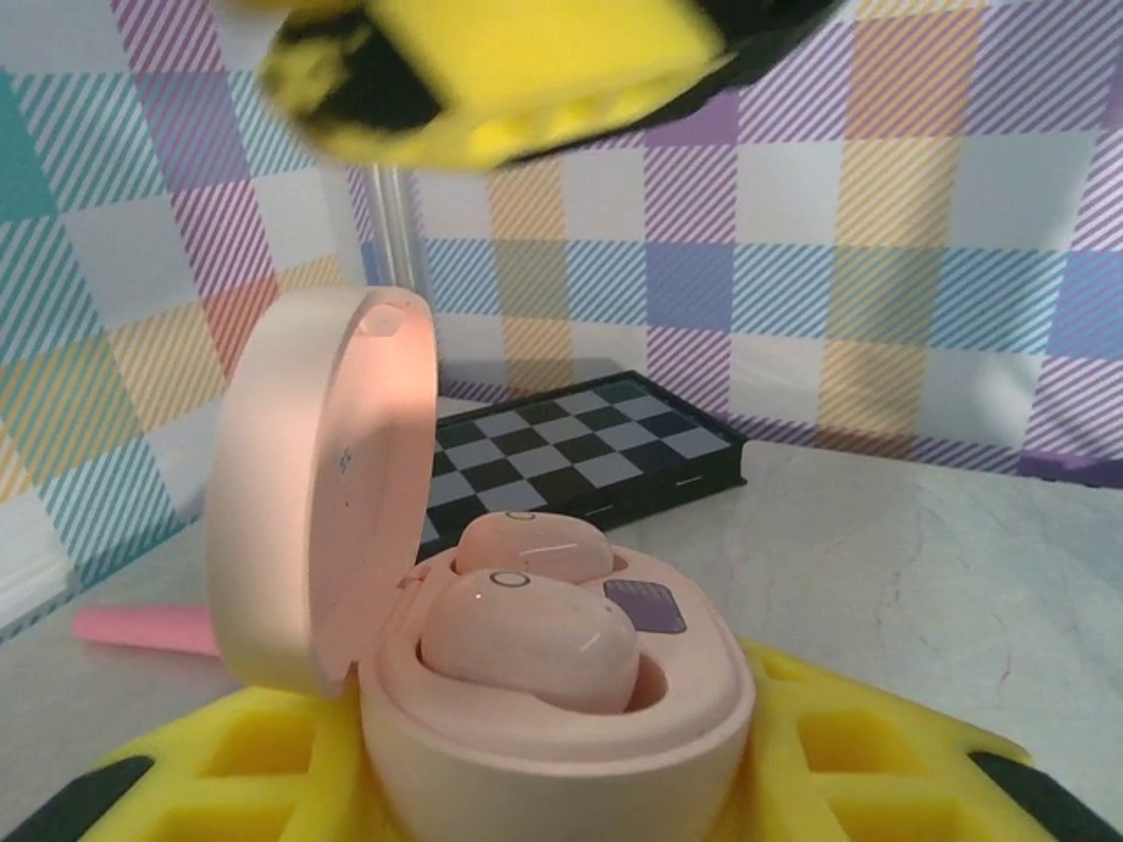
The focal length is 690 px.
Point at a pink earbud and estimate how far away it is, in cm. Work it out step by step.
Location: (509, 630)
Opposite edges: (430, 609), (637, 665)
Size in the image = √((637 - 430)² + (665 - 609)²) = 214 px
Physical size ≈ 1.9 cm
Depth = focal length · physical size / size in the image = 690 · 1.9 / 214 = 6.1 cm
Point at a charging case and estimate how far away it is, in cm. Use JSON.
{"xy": [458, 755], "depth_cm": 5.2}
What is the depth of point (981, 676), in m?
0.37
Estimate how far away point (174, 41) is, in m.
0.55
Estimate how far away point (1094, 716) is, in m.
0.35
